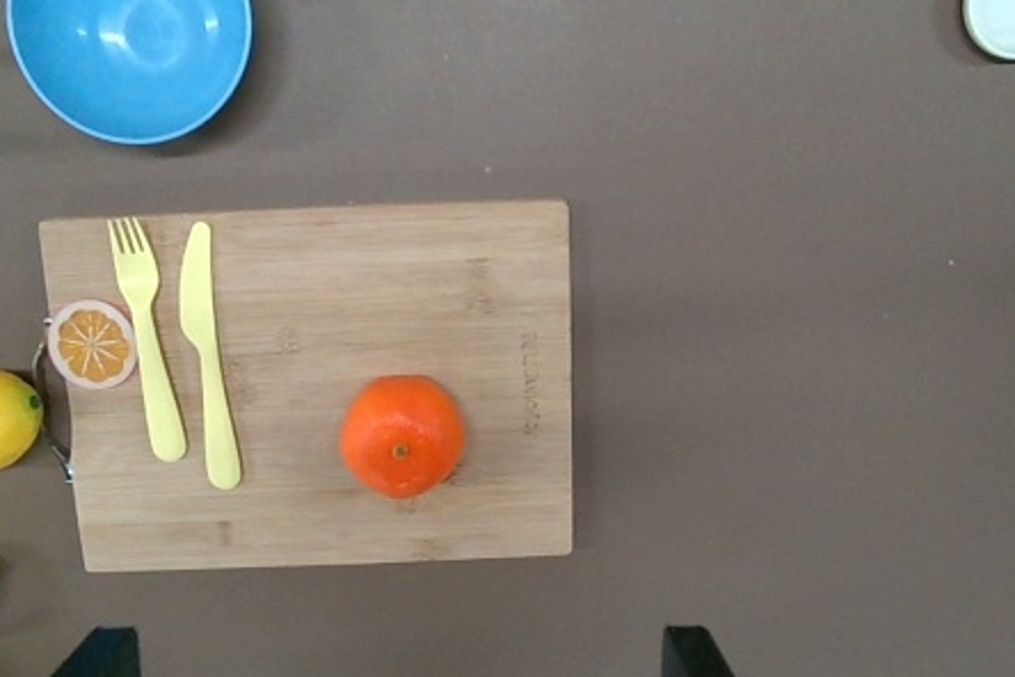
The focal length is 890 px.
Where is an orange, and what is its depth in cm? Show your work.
Position in the image: (403, 437)
Opposite edges: (359, 478), (446, 391)
Apparent size = √((446 − 359)² + (478 − 391)²) = 123 px
True size ≈ 7.4 cm
Depth = focal length × true size ÷ apparent size = 890 × 7.4 ÷ 123 = 53.5 cm
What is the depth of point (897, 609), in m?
0.619
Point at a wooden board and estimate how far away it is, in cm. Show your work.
Position in the image: (339, 296)
Opposite edges: (69, 394), (569, 378)
Apparent size = √((569 − 69)² + (394 − 378)²) = 500 px
True size ≈ 32.2 cm
Depth = focal length × true size ÷ apparent size = 890 × 32.2 ÷ 500 = 57.3 cm
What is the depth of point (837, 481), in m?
0.600
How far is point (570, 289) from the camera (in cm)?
57.0
